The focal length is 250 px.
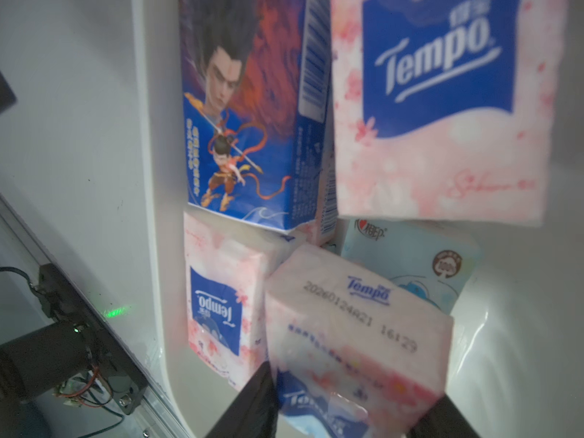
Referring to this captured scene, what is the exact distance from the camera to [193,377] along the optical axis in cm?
14.0

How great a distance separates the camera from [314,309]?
7.4 cm

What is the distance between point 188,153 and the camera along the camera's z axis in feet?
0.329

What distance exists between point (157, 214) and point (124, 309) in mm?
225

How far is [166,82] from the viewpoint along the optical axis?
100 millimetres

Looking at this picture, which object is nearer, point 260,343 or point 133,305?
point 260,343

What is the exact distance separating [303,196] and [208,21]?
0.060m

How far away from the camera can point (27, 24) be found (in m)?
0.249

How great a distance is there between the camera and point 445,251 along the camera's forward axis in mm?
94

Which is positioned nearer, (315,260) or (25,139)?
(315,260)

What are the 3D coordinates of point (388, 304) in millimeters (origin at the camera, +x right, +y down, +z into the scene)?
(30, 25, 73)

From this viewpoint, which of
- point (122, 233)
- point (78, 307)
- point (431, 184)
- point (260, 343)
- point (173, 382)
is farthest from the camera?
point (78, 307)

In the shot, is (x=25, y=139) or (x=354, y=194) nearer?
(x=354, y=194)

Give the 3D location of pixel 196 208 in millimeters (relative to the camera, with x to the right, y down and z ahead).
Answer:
(-40, -4, 109)

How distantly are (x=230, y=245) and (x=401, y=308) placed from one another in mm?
65

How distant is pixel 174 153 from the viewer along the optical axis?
10.8cm

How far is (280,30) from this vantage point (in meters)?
0.071

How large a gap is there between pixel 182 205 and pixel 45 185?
0.971 ft

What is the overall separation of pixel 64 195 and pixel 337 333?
0.340 metres

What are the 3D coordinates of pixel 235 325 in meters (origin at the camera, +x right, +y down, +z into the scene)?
(-0.023, 0.042, 0.104)

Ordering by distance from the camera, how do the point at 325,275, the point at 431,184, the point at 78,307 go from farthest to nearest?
1. the point at 78,307
2. the point at 325,275
3. the point at 431,184

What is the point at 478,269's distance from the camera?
0.340 ft
